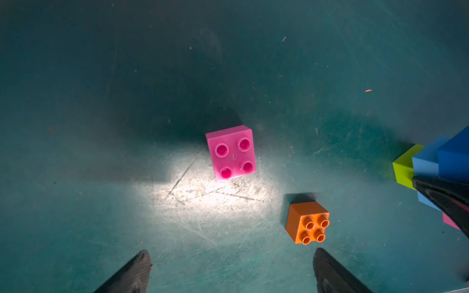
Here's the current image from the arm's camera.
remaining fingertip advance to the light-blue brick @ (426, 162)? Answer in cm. Looks like 6.7 centimetres.
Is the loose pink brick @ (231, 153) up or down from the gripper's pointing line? You'd move up.
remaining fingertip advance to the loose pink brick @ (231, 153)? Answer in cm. Looks like 3.9 centimetres.
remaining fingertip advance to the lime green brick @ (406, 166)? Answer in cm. Looks like 8.3 centimetres.
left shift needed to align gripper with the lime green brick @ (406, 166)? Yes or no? No
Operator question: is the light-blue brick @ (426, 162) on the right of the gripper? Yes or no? Yes
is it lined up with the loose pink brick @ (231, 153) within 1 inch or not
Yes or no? No
